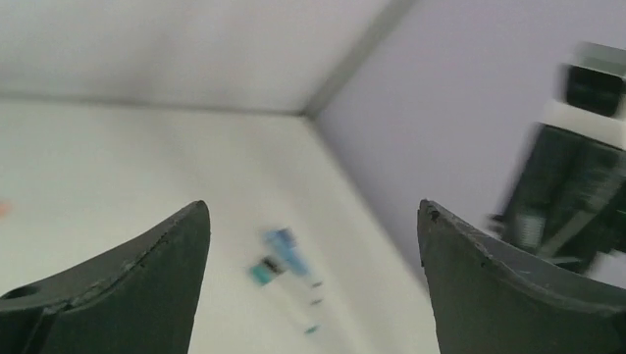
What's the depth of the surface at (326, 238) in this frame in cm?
around 77 centimetres
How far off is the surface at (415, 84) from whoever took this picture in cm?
around 86 centimetres
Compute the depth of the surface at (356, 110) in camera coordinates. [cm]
around 94 centimetres
